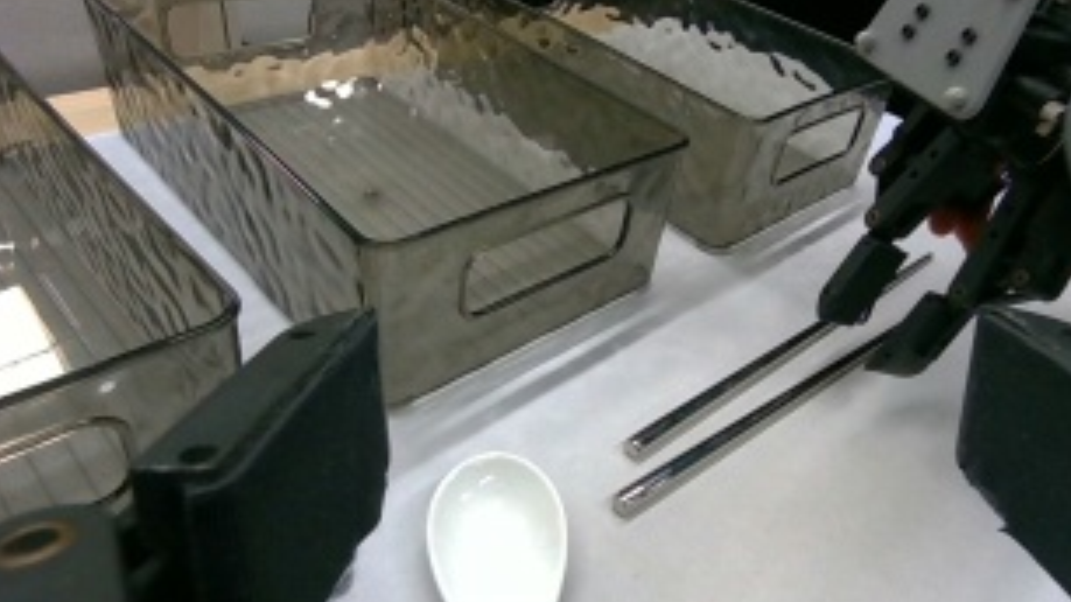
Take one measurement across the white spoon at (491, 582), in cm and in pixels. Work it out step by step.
Real size: about 3.6 cm
Edge pixels: (439, 582), (561, 582)
Apparent size = 561 - 439 = 122 px
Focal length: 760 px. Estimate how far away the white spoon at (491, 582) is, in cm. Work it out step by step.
Depth = focal length * real size / apparent size = 760 * 3.6 / 122 = 22.4 cm
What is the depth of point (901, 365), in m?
0.293
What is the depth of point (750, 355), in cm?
33.6
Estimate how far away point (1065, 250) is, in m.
0.247
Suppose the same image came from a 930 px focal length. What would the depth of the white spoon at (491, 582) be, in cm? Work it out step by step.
Depth = focal length * real size / apparent size = 930 * 3.6 / 122 = 27.4 cm
